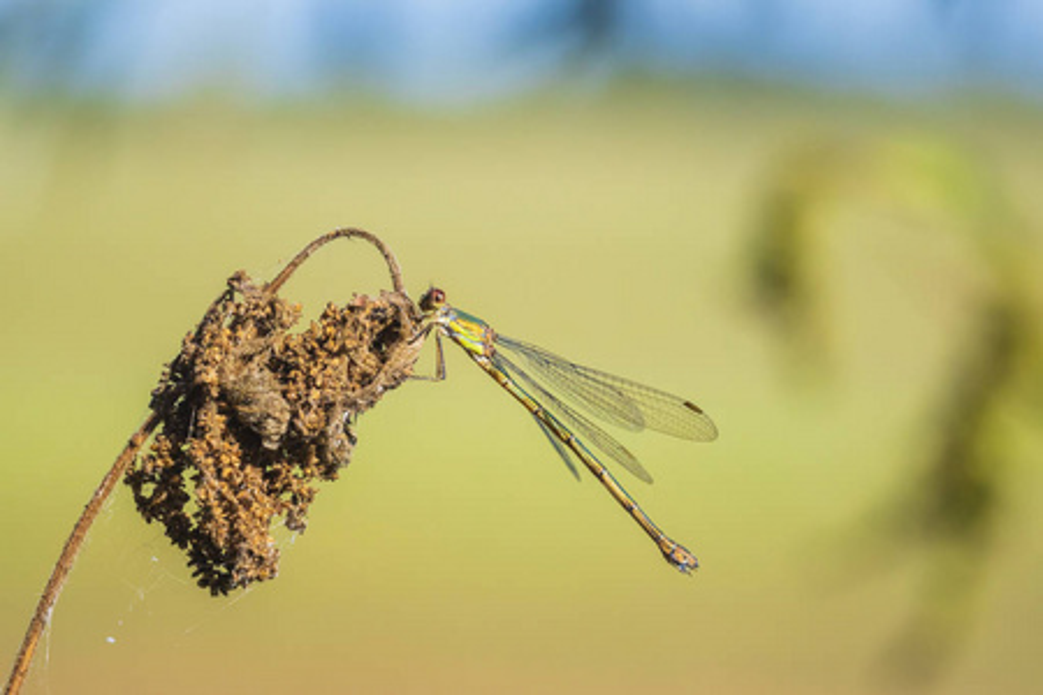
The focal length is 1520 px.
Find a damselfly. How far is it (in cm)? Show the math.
Position in the image: (582, 394)
Edges: (422, 297), (696, 561)
Size in the image = sqrt((696 - 422)^2 + (561 - 297)^2) = 380 px
Physical size ≈ 4.2 cm
Depth = focal length * physical size / size in the image = 1520 * 4.2 / 380 = 16.8 cm
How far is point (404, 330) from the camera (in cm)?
12.0
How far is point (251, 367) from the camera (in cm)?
11.4
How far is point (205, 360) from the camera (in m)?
0.112
